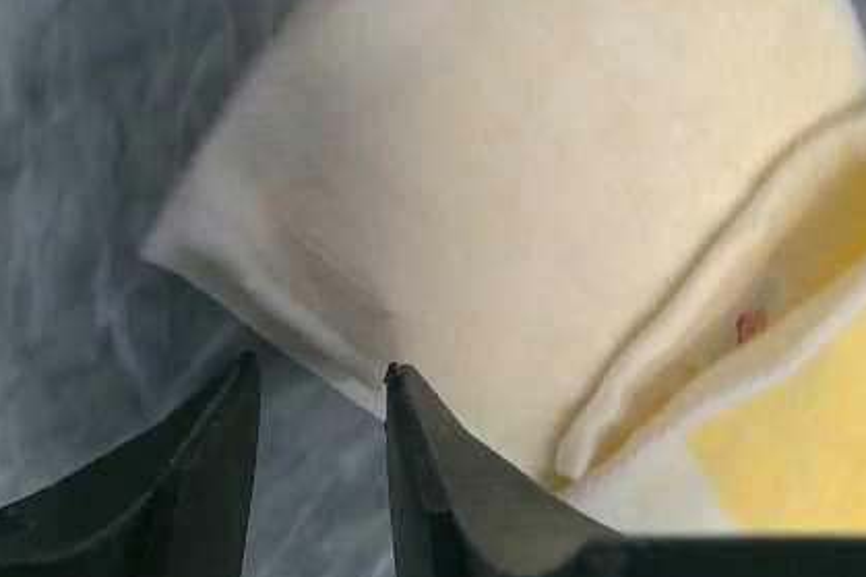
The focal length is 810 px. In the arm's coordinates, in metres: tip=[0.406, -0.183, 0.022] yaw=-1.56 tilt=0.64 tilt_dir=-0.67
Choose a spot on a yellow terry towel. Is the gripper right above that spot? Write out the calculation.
Yellow terry towel: at (486, 164)
Where the gripper would land: (307, 363)
Offset right in the picture ≈ 0.034 m
Offset up in the picture ≈ 0.037 m
Picture right, in the arm's axes = (cos(yaw), sin(yaw)) = (cos(-1.56), sin(-1.56)) = (0.011, -1.000)
Picture up, in the arm's axes = (-sin(yaw), cos(yaw)) = (1.000, 0.011)
Move = offset right · picture right + offset up · picture up = 0.034 · (0.011, -1.000) + 0.037 · (1.000, 0.011) = (0.037, -0.034) m
Goal = tip + move = (0.406, -0.183) + (0.037, -0.034) = (0.443, -0.217) m
Distance to move = √(0.037² + (-0.034)²) = 0.050 m
Lined up (within 0.02 m)? 0.050 ≥ 0.02, so no
